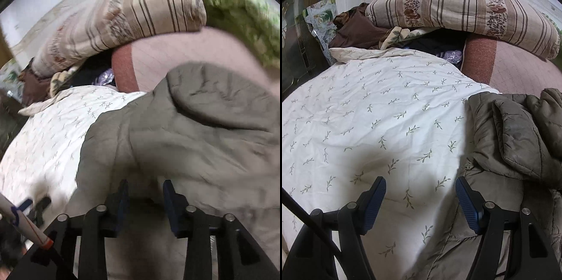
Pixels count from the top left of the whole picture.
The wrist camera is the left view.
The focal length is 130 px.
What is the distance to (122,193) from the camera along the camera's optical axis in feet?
0.307

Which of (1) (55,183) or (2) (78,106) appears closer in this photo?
(1) (55,183)

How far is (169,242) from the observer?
14.4 centimetres

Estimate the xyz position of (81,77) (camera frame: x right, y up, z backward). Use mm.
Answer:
(-255, 278, -494)

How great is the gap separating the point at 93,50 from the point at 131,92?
0.706 feet

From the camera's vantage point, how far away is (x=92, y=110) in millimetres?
418

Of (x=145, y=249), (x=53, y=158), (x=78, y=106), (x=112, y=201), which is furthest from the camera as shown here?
(x=78, y=106)

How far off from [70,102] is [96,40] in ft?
0.849

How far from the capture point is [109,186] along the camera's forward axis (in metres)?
0.176

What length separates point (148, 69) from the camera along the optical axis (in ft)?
1.235

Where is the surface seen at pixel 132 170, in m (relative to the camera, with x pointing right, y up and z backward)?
(-0.010, -0.043, -0.182)

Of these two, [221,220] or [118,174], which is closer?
[221,220]

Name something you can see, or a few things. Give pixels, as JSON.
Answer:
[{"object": "jacket", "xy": [190, 140]}]

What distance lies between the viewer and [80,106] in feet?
1.450

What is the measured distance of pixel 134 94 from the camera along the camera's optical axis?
42.3 centimetres

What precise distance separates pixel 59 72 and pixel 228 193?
2.281 feet

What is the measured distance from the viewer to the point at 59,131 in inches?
15.95

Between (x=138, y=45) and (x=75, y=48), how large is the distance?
0.754ft
